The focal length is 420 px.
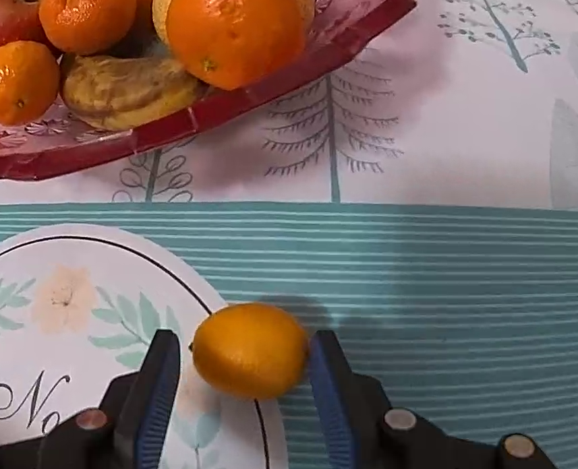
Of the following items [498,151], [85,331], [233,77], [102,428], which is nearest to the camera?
[102,428]

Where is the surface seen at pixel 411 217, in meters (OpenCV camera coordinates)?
(0.050, -0.007, 0.161)

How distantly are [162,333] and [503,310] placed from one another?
123 millimetres

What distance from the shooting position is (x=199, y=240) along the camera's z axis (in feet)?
0.534

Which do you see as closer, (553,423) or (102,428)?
(102,428)

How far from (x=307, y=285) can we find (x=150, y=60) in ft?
0.342

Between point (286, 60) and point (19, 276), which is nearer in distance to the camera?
point (286, 60)

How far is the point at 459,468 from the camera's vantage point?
6.8cm

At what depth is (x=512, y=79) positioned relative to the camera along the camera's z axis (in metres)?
0.190

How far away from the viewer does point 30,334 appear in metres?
0.149

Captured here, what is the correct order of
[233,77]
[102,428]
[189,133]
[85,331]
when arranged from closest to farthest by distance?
[102,428]
[189,133]
[233,77]
[85,331]

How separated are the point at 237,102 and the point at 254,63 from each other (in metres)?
0.019

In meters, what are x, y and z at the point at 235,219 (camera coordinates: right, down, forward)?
(-0.022, -0.006, 0.166)

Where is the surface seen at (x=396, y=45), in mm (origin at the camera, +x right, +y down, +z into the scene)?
(61, -103, 205)

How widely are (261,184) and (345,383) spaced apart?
3.98 inches

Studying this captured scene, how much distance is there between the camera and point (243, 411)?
134mm

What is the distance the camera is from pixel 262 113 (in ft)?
0.620

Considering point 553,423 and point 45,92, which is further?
point 45,92

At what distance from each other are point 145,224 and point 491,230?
146 millimetres

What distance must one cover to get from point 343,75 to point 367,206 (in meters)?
0.075

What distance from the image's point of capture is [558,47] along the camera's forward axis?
0.202m

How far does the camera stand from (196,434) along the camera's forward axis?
0.131 m

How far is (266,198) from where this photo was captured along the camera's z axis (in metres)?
0.169
